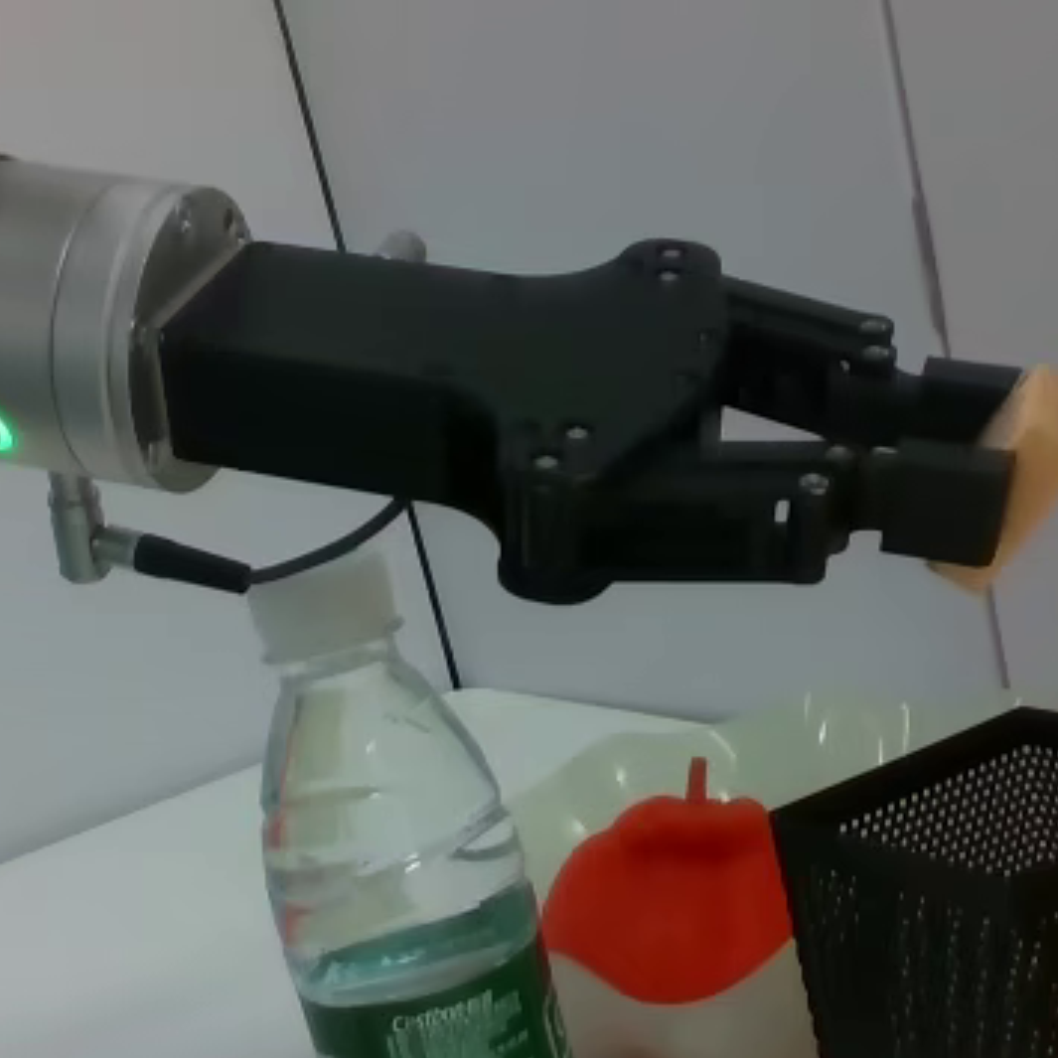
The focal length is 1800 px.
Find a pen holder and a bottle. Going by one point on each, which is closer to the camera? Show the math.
Pen holder: pixel (1035, 931), depth ≈ 31.4 cm
Bottle: pixel (391, 850), depth ≈ 39.7 cm
Compare the depths: 31.4 < 39.7
Closer: pen holder
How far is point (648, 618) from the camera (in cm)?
85.1
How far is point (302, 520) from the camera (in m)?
0.97
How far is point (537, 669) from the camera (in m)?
0.95
